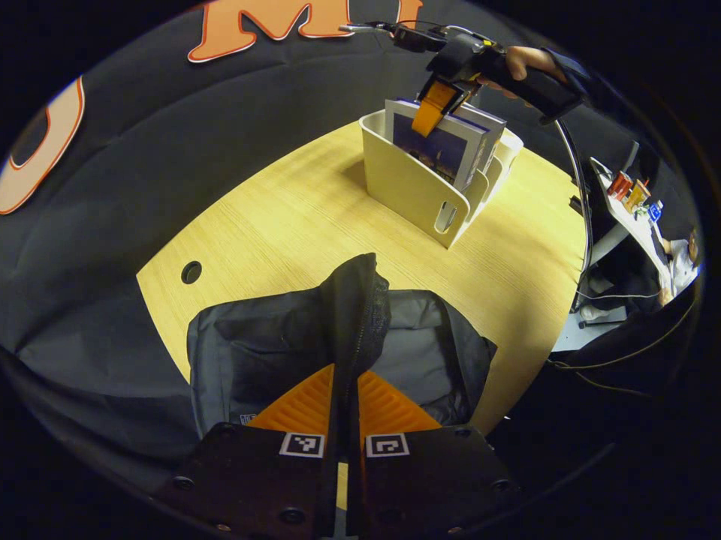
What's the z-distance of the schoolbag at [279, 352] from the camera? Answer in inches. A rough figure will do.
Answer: Roughly 11 in
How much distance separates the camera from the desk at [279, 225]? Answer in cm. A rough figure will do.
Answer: Roughly 45 cm
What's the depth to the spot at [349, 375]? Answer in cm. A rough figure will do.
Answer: Roughly 12 cm
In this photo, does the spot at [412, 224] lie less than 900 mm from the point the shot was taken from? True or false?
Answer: True
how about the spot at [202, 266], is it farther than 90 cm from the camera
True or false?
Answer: False
